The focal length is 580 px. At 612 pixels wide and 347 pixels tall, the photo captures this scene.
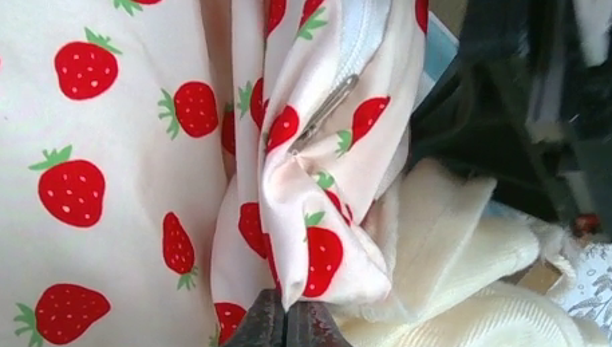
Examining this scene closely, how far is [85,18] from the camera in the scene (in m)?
0.184

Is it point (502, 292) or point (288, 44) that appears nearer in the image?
point (288, 44)

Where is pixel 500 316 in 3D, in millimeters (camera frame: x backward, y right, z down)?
(-184, 63, 47)

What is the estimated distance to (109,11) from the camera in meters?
0.189

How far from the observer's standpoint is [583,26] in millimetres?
133

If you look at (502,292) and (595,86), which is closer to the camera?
(595,86)

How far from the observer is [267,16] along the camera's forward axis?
17.4 cm

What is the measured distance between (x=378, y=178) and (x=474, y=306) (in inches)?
2.48

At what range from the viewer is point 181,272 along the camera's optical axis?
0.180 m

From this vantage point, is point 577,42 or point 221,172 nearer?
point 577,42

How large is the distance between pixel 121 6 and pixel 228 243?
8.8 centimetres

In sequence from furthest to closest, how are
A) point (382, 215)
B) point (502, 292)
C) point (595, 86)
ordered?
1. point (502, 292)
2. point (382, 215)
3. point (595, 86)

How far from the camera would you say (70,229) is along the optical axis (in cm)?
16.7

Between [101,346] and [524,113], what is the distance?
138 millimetres

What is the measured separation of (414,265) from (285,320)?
0.067 metres

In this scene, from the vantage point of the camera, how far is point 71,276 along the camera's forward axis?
16.5cm

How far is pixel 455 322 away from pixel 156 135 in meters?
0.113

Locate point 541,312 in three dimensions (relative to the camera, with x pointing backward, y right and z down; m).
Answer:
(-0.192, 0.080, 0.048)

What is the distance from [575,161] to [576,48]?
4.0 centimetres

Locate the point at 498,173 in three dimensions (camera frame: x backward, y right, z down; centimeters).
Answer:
(-19.8, 6.6, 0.0)

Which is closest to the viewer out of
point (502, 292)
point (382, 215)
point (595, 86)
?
point (595, 86)

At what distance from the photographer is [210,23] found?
0.205m

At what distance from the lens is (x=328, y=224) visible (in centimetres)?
13.4
